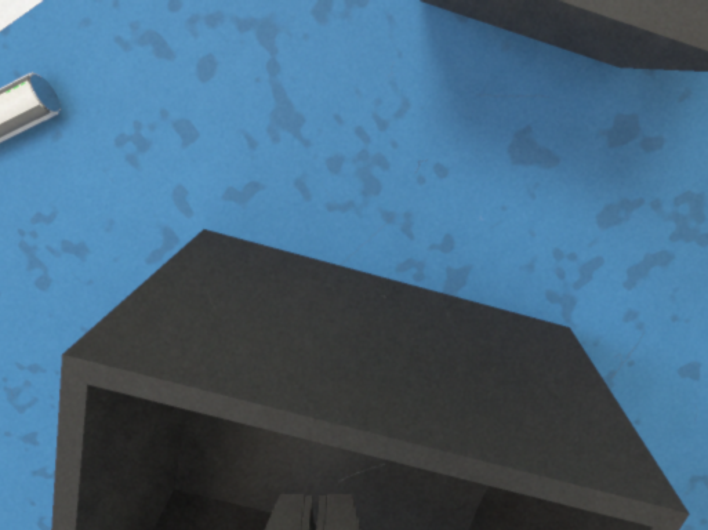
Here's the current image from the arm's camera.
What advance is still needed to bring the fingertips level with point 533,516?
22 mm
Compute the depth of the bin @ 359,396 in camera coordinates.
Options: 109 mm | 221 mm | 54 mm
109 mm
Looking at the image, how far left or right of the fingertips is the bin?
right: 9 mm
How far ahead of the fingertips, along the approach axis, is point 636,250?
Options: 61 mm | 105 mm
61 mm
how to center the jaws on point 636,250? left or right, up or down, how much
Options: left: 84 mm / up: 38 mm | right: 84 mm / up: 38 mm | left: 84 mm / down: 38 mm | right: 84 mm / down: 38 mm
right: 84 mm / up: 38 mm
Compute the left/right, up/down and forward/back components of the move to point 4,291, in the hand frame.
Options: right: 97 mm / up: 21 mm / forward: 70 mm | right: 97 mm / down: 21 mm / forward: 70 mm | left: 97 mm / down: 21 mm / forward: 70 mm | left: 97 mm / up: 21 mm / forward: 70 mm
left: 97 mm / up: 21 mm / forward: 70 mm
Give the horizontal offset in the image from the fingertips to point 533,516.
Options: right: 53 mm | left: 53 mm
right: 53 mm
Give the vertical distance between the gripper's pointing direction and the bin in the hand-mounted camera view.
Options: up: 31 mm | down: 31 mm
up: 31 mm
